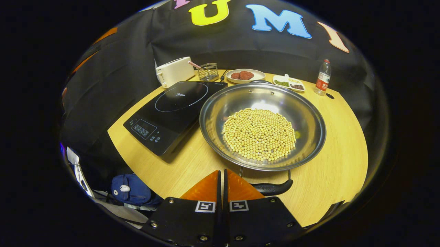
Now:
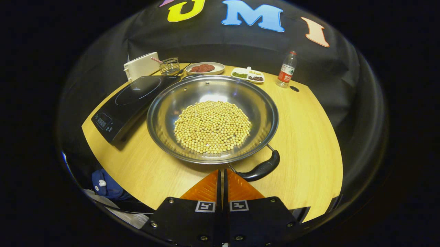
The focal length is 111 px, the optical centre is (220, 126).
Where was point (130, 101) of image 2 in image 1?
[177, 107]
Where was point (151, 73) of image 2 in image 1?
[186, 79]
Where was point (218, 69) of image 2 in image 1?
[257, 76]
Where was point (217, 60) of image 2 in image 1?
[253, 67]
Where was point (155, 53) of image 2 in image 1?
[188, 58]
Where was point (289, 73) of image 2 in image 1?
[326, 81]
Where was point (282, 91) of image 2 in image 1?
[321, 99]
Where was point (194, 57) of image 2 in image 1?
[229, 63]
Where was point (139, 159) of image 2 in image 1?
[199, 174]
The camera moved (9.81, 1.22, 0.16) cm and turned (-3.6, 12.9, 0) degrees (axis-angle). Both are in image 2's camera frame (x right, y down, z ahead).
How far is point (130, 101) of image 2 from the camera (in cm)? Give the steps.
In image 1: (177, 107)
Lens distortion: too large to triangulate
Depth by eye ≈ 25.3 cm
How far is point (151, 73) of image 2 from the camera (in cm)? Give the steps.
In image 1: (186, 79)
Lens distortion: too large to triangulate
Depth by eye ≈ 50.6 cm
